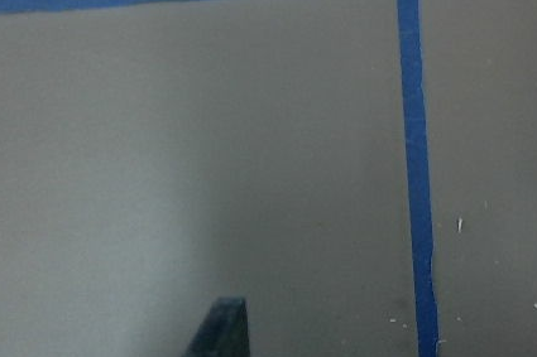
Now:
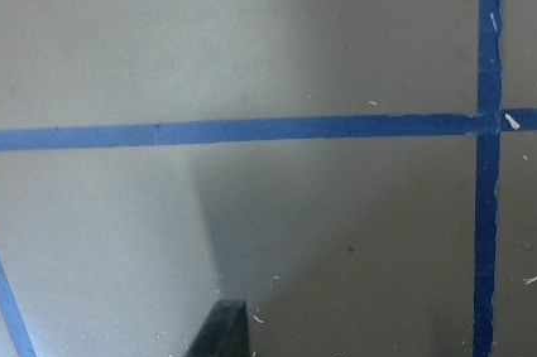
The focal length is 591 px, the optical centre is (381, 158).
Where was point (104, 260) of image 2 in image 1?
out of view
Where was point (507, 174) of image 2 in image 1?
out of view
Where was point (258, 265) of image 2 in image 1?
out of view
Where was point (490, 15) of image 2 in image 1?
out of view
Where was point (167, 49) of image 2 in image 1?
out of view
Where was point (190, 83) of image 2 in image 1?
out of view
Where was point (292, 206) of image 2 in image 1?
out of view
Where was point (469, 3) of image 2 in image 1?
out of view
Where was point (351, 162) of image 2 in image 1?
out of view
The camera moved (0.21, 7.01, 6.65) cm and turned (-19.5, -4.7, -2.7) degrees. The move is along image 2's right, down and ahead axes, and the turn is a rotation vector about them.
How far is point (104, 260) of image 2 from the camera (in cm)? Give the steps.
Match in image 1: out of view, so can't triangulate
Estimated depth: about 28.2 cm
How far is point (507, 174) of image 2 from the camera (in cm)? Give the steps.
Match in image 1: out of view, so can't triangulate
Estimated depth: about 25.1 cm
